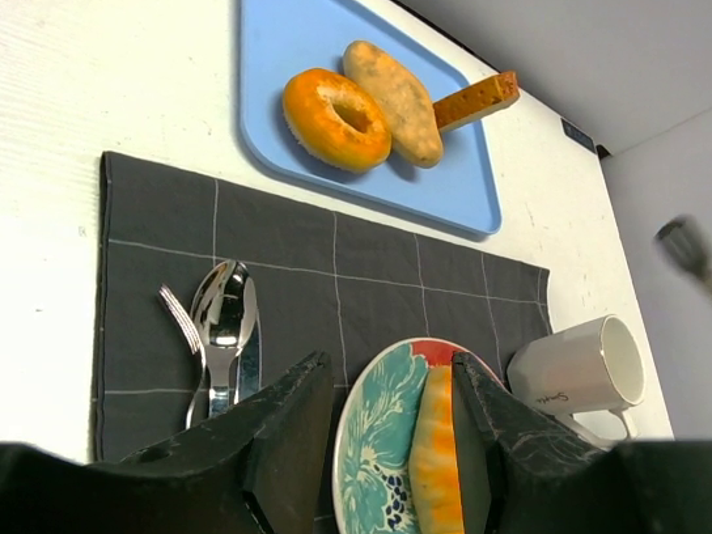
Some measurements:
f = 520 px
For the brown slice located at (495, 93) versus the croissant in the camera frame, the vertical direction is up.
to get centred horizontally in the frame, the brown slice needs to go left.
